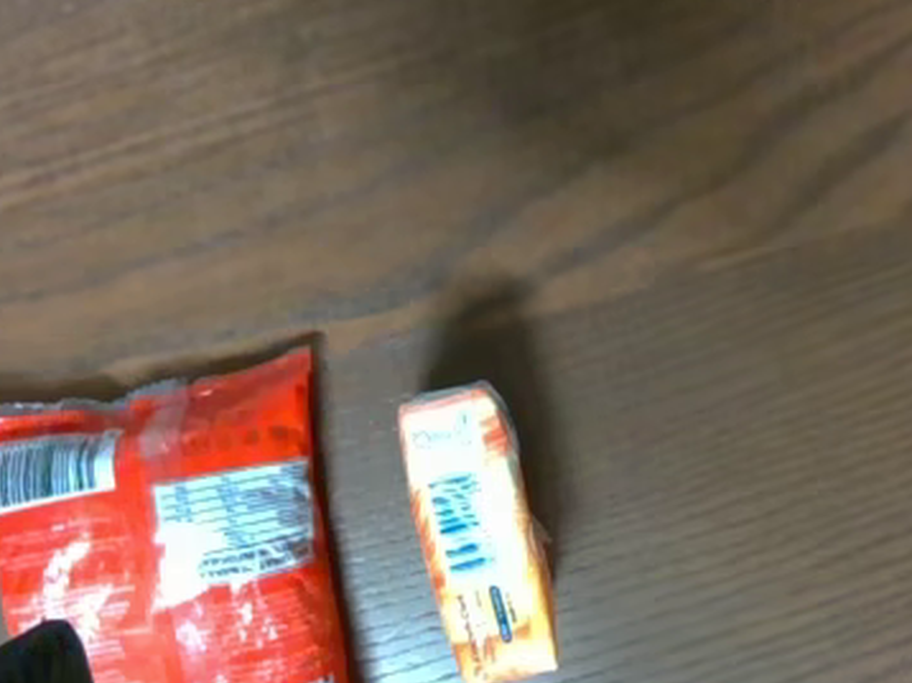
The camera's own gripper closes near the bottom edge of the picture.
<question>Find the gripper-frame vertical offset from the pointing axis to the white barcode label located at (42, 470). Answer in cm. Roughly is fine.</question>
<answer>5 cm down</answer>
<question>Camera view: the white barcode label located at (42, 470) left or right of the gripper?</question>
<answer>Left</answer>
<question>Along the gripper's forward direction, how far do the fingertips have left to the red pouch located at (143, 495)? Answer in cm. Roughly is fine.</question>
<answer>Around 12 cm</answer>
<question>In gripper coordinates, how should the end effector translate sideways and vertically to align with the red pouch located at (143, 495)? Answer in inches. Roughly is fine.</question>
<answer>4 in to the left; 2 in down</answer>
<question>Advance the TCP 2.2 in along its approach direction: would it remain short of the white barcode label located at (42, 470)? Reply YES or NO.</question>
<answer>YES</answer>
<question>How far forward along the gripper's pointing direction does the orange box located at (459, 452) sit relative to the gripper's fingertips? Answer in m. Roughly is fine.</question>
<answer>Around 0.11 m</answer>
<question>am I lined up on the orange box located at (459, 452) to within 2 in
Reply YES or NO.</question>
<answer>YES</answer>
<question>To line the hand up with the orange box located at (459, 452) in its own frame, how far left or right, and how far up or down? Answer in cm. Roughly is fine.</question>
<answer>1 cm to the left; 3 cm down</answer>
